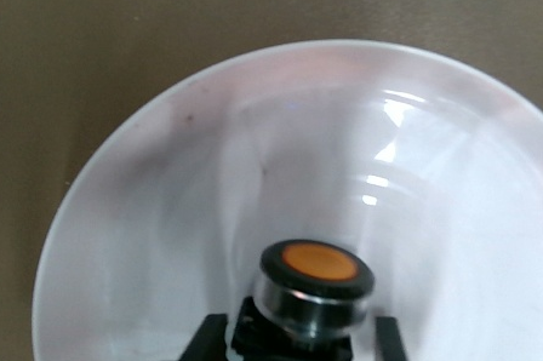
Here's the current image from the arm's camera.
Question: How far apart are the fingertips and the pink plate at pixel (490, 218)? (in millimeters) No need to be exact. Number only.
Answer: 77

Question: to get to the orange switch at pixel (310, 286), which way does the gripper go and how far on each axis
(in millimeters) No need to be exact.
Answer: right by 4 / up by 34 / back by 36

